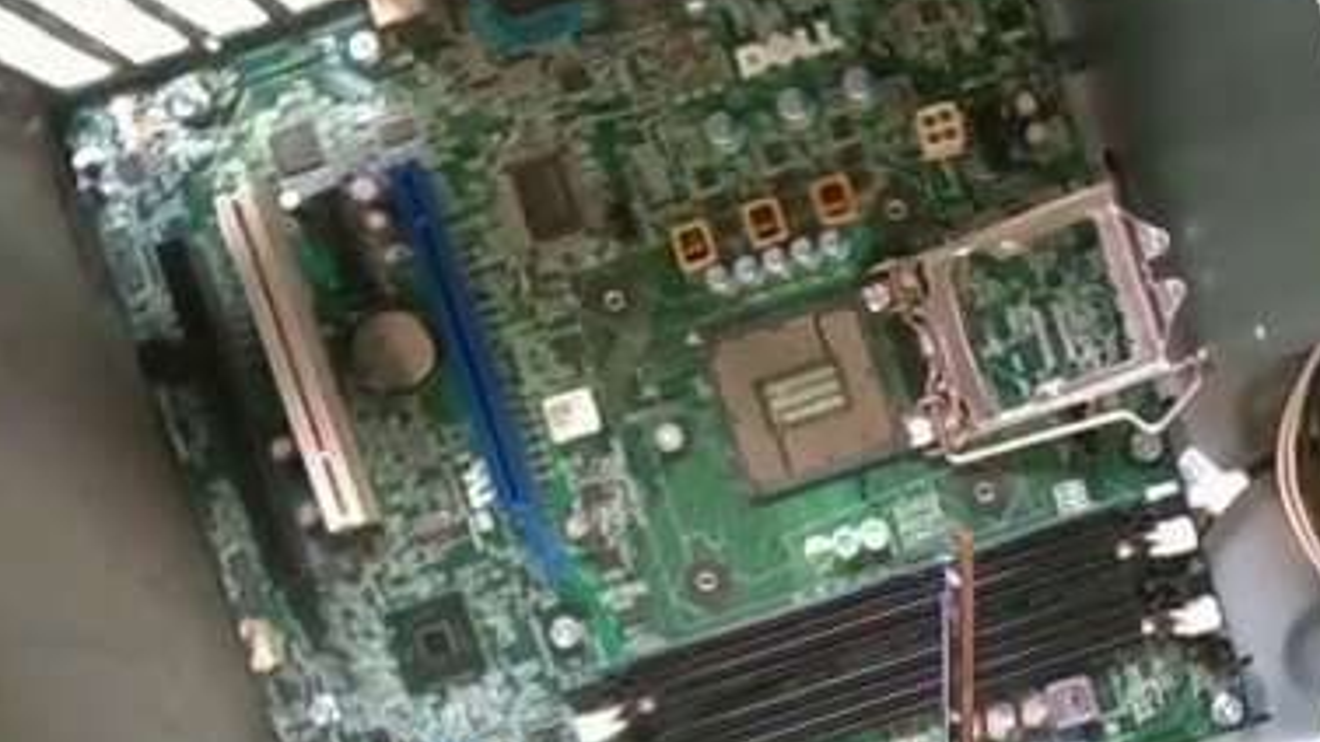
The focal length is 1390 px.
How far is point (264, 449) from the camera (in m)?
0.348
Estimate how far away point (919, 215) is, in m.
0.352
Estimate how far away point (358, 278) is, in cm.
34.9
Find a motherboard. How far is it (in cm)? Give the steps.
Location: (586, 442)
Opposite edges: (220, 573), (1155, 288)
Size in the image = sqrt((1155 - 220)**2 + (573 - 288)**2) = 977 px
Actual size ~ 24.7 cm
Distance from the camera = focal length * actual size / size in the image = 1390 * 24.7 / 977 = 35.1 cm
